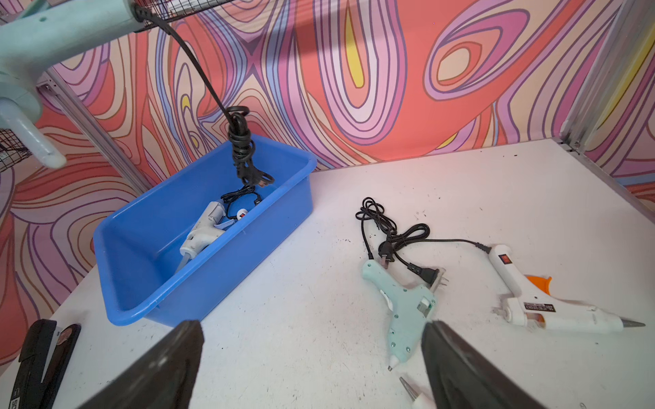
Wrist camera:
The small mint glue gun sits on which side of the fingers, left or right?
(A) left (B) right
(B) right
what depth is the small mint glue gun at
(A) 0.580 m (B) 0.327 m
(B) 0.327 m
